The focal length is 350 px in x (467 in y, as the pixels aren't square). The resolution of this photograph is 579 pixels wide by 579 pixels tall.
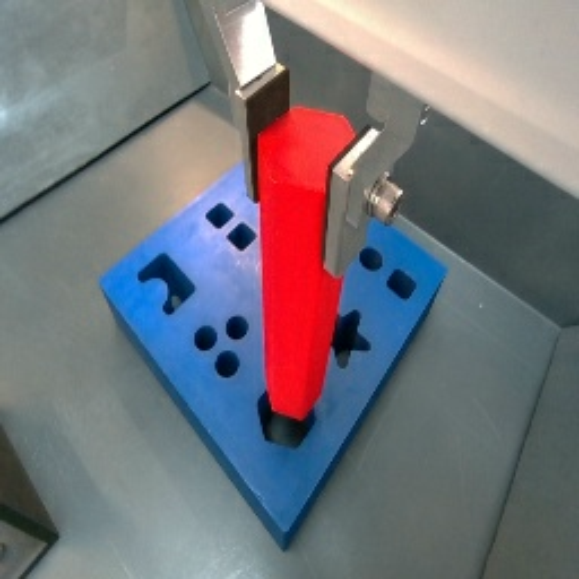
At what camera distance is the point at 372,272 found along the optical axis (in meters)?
0.321

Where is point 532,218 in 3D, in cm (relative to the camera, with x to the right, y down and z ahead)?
(23.8, -5.1, 33.3)

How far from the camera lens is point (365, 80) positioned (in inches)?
15.81

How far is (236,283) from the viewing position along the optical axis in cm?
31.2

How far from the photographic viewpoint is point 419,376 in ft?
1.074

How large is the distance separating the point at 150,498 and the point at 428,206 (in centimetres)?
35.4

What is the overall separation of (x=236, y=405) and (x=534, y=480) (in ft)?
0.750

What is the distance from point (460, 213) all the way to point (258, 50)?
322 millimetres

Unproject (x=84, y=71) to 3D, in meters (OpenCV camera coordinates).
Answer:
(-0.258, -0.213, 0.454)

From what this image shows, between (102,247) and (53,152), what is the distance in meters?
0.131

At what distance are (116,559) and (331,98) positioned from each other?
1.381 feet

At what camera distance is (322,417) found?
0.256 metres

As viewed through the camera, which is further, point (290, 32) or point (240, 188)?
point (290, 32)

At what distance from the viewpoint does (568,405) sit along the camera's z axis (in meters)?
0.282

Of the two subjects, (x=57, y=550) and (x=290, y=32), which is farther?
(x=290, y=32)

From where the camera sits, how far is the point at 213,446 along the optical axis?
0.262 metres

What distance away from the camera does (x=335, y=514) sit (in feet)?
0.887

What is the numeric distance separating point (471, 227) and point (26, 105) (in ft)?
1.723

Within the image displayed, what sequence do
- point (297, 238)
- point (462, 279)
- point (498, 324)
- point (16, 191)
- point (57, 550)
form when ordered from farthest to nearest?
1. point (16, 191)
2. point (462, 279)
3. point (498, 324)
4. point (57, 550)
5. point (297, 238)

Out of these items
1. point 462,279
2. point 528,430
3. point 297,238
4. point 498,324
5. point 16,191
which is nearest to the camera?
point 297,238

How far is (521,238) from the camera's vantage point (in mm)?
347

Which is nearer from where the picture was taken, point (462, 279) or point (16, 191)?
point (462, 279)

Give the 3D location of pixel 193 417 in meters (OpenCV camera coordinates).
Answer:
(-0.068, 0.073, 0.267)
